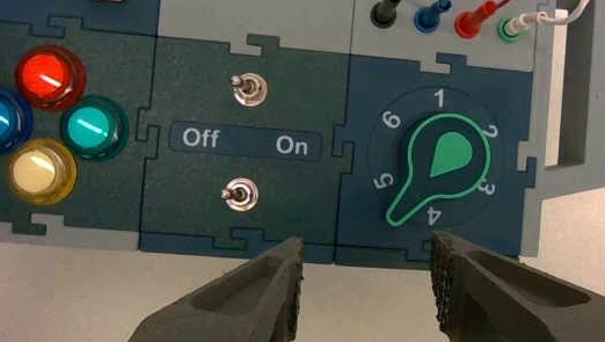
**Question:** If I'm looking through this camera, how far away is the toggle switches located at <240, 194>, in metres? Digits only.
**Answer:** 0.252

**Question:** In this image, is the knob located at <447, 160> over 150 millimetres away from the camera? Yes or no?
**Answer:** yes

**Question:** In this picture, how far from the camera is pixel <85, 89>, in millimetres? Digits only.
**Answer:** 252

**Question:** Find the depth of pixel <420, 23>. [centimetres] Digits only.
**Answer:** 25.3

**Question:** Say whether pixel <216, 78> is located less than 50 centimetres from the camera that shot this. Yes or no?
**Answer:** yes

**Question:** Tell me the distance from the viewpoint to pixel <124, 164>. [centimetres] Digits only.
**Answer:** 25.3

